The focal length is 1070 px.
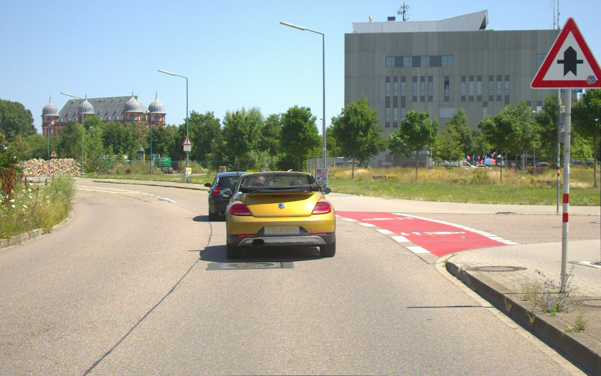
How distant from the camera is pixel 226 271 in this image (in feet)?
50.2

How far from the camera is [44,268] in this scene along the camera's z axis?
1623 cm

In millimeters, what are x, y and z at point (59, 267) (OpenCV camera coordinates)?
(-3630, 1261, 16298)

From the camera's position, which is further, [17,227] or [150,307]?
[17,227]

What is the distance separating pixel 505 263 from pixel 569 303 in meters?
4.50

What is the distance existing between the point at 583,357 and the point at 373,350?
1.64 metres

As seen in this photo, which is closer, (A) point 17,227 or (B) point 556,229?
(A) point 17,227

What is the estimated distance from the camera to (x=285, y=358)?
8.32 meters

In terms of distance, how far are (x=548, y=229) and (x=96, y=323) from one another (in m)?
15.3

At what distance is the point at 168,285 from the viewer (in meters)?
13.5

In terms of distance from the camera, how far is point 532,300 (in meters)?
10.7

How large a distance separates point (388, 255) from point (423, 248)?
5.01 feet

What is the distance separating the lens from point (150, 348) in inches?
347

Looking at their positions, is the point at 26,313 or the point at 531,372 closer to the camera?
the point at 531,372

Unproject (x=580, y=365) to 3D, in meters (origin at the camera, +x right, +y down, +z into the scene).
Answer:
(2.13, 1.36, 8.10)

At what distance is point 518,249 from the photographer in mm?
17814

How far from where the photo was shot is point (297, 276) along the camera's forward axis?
14327 mm

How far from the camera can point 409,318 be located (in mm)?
10551

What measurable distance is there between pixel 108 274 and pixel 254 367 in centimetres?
733

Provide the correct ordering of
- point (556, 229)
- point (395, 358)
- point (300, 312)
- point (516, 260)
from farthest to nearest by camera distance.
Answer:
point (556, 229)
point (516, 260)
point (300, 312)
point (395, 358)

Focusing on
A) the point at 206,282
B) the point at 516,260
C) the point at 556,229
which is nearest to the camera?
the point at 206,282

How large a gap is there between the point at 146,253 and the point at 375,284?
6250 millimetres

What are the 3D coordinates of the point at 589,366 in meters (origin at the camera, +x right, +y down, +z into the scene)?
(2.16, 1.34, 7.97)
